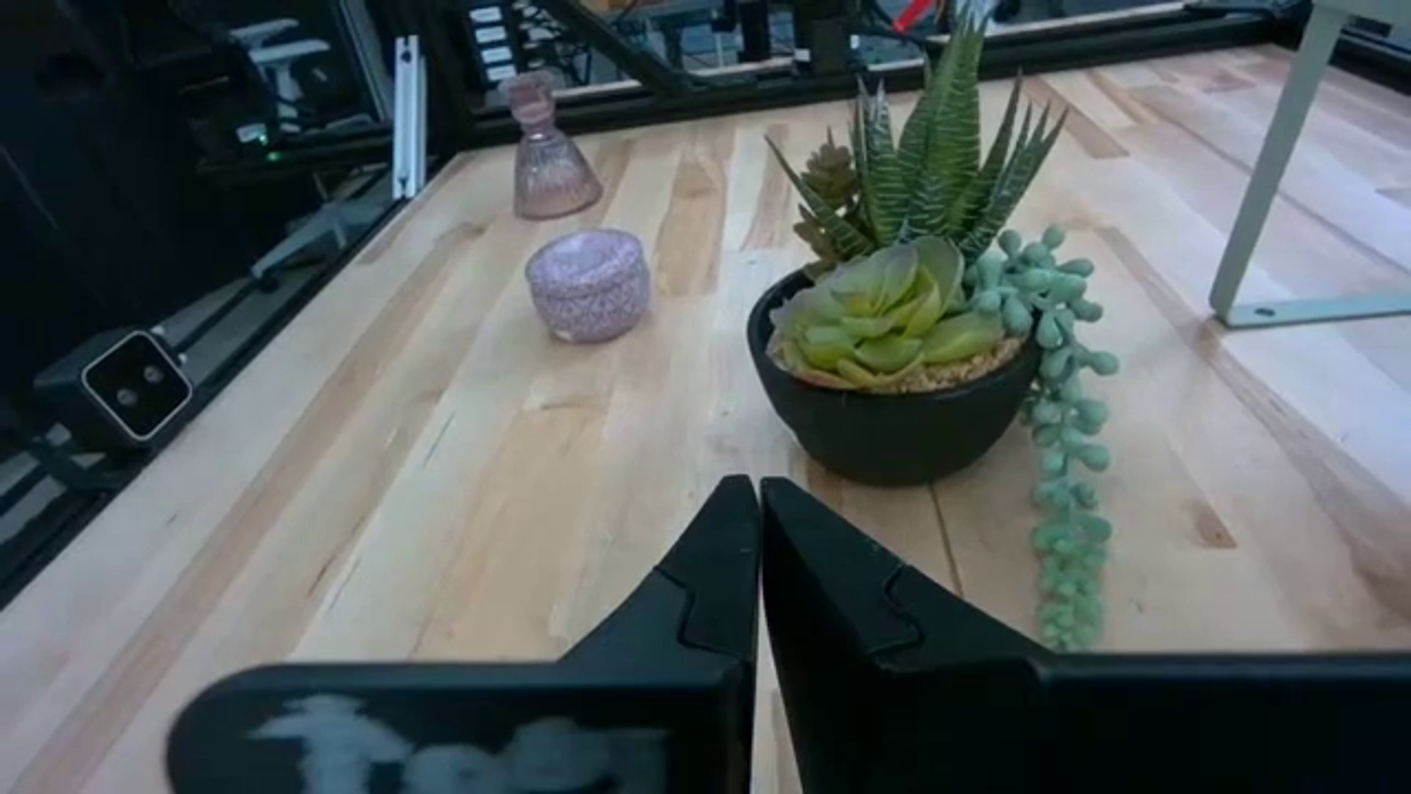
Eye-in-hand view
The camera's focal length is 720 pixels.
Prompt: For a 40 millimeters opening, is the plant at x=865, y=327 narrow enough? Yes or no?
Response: No.

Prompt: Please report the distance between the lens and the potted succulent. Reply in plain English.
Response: Roughly 220 millimeters from the viewpoint.

